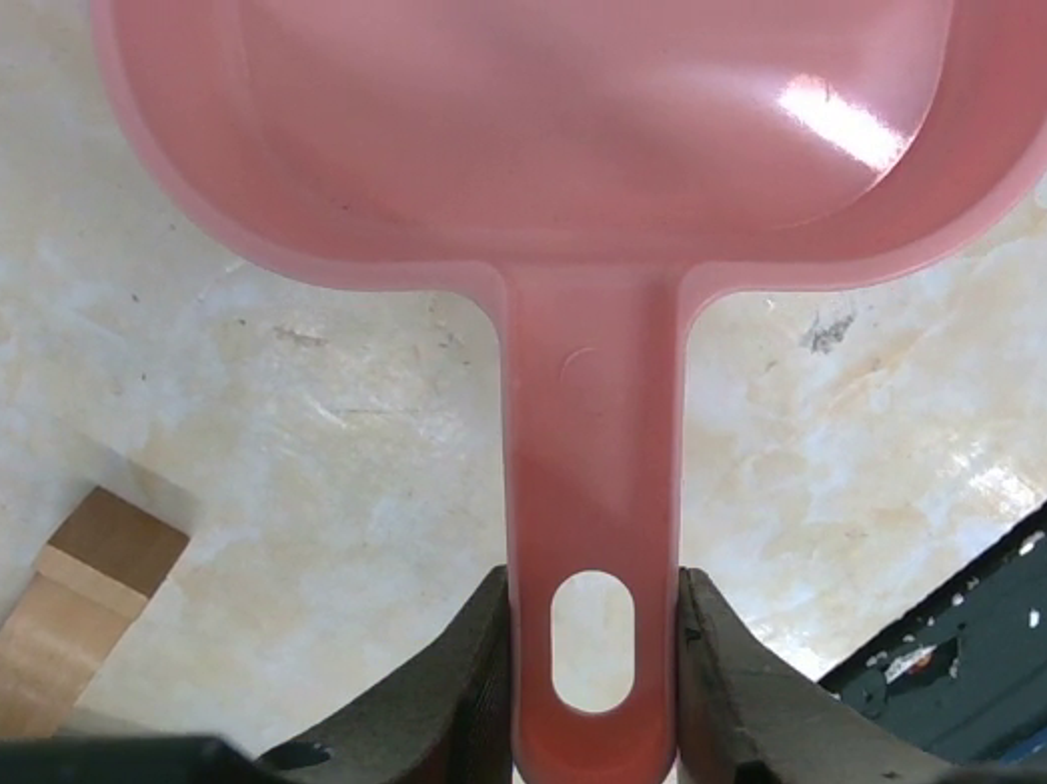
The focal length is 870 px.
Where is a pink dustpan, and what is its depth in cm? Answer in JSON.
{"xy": [599, 121], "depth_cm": 14.2}
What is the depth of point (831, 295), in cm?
19.0
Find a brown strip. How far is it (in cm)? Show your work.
Location: (69, 609)
Edges: (15, 606), (101, 665)
Size in pixels = sqrt((101 - 15)^2 + (665 - 606)^2) = 104 px
Physical size ≈ 2.4 cm
Distance = focal length * physical size / size in pixels = 870 * 2.4 / 104 = 20.1 cm
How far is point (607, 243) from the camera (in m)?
0.134
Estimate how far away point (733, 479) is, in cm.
21.3
